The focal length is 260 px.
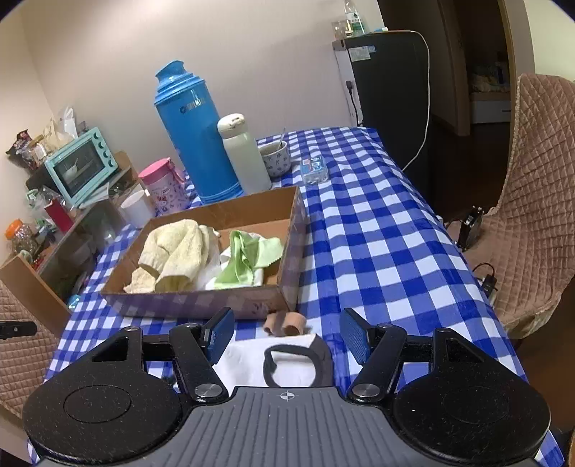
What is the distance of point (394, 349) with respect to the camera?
0.075 metres

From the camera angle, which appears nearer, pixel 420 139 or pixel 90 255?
pixel 420 139

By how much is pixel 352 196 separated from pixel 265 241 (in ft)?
0.638

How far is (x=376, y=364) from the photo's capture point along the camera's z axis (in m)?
0.068

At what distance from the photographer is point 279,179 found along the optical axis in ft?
2.033

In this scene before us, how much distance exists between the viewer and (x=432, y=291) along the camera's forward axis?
28.8 centimetres

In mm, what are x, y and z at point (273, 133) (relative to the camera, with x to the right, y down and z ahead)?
(-64, -558, 1224)

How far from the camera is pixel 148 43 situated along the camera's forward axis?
0.880 m

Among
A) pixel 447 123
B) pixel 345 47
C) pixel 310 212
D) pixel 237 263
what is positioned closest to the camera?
pixel 237 263

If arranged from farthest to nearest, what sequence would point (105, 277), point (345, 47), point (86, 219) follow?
point (86, 219)
point (345, 47)
point (105, 277)

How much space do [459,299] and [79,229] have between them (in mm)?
1542

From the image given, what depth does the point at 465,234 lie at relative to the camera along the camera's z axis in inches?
25.30

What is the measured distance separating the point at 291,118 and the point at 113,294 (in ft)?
3.640

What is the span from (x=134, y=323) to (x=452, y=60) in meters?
2.810

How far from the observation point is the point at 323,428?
0.045 m

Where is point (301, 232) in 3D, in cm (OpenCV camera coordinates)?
(2.2, -2.4, 40.3)

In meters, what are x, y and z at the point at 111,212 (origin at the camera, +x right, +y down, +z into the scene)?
(-0.892, -0.183, 1.155)

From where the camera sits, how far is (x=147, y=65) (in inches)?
37.68

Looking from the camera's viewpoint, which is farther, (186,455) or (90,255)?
(90,255)

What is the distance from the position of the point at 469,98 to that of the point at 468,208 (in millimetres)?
1615

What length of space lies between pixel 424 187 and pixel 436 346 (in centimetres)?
114.2

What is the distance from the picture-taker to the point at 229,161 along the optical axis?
1.923ft

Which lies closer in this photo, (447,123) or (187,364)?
(187,364)
